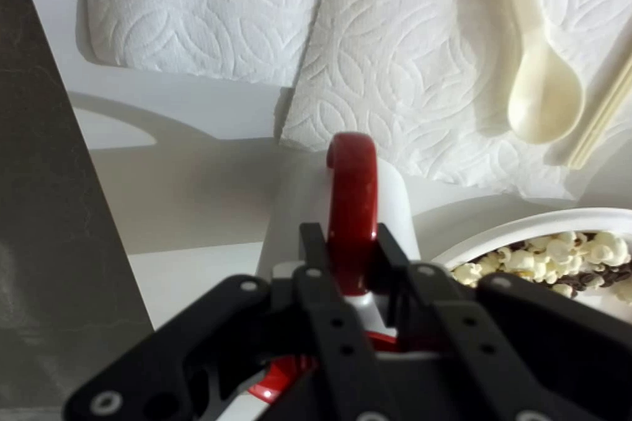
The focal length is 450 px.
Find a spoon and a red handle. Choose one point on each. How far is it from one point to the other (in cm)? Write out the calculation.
Spoon: at (548, 94), depth ~ 22.5 cm
Red handle: at (352, 150), depth ~ 16.7 cm
Gap across the image ~ 11.3 cm
Depth gap = 22.5 - 16.7 = 5.8 cm
Total distance = sqrt(gap across the image**2 + depth gap**2) = sqrt(11.3**2 + 5.8**2) = 12.7 cm
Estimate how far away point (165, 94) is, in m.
0.23
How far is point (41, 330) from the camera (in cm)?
146.3
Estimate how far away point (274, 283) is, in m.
0.13
